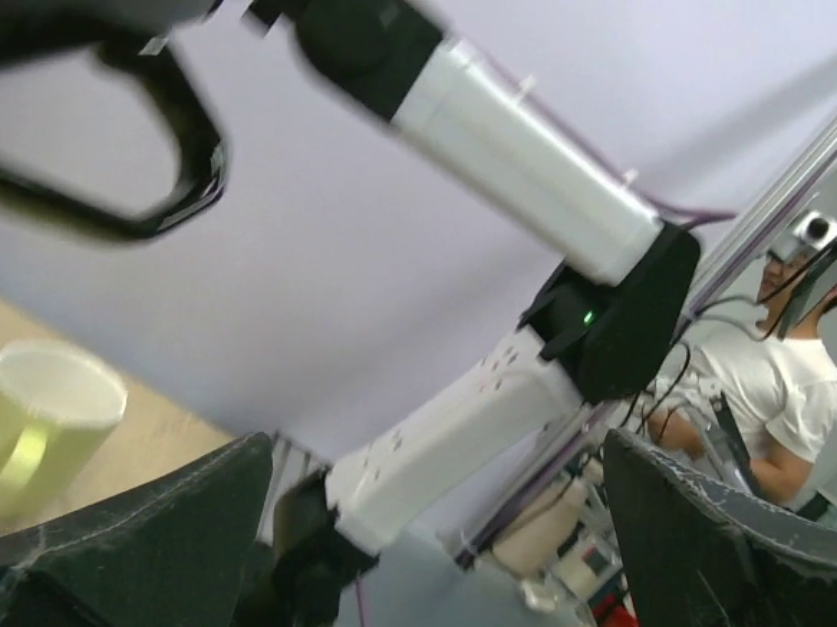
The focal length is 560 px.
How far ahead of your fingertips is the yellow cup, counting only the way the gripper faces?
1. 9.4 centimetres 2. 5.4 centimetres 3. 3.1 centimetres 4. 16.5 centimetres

4. 16.5 centimetres

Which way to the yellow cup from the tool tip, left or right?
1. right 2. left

2. left

